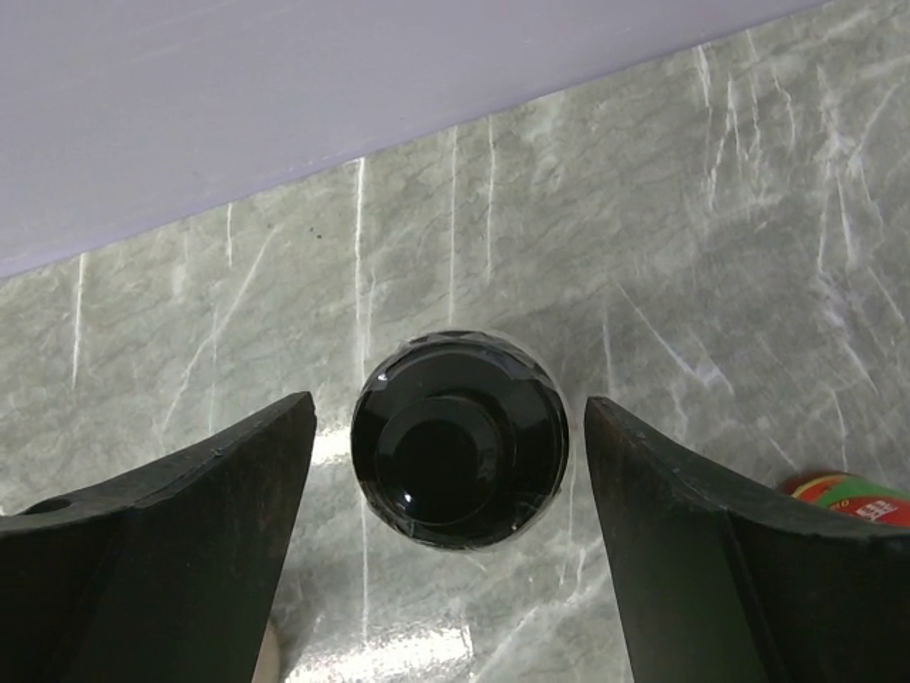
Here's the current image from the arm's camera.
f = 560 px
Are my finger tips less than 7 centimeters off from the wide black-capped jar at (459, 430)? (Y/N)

Y

